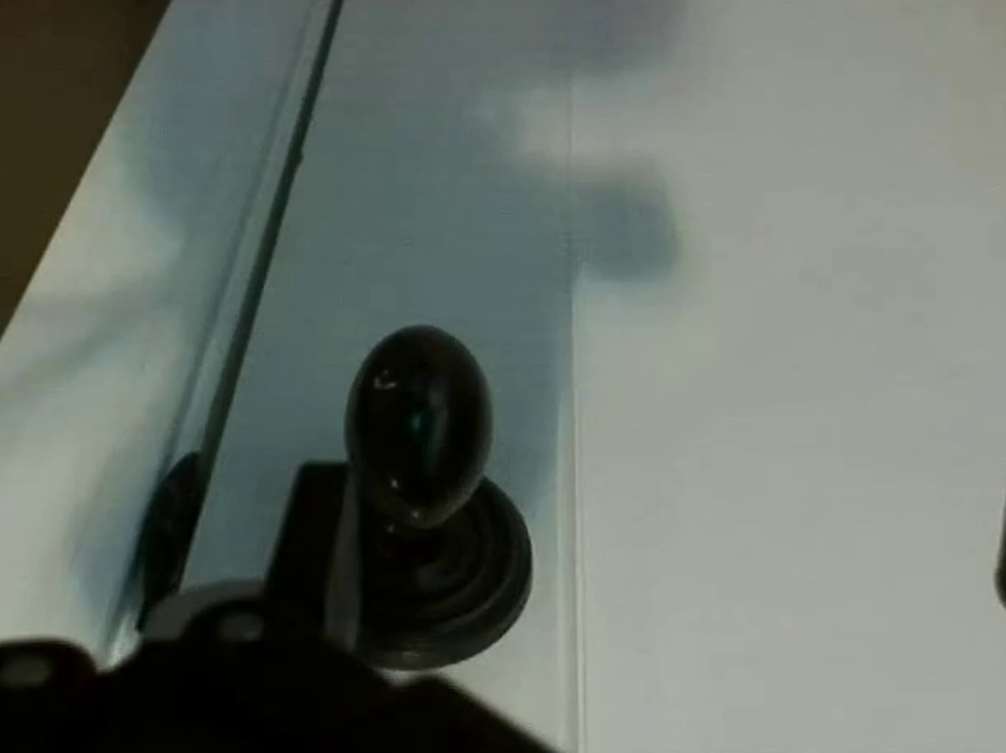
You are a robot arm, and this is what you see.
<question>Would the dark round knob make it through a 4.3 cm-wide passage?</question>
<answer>Yes</answer>
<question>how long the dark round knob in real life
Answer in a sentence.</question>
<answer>The longest side of the dark round knob is approximately 4.9 cm.</answer>
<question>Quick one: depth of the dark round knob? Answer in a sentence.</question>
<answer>The dark round knob lies at roughly 27.1 cm from the camera.</answer>
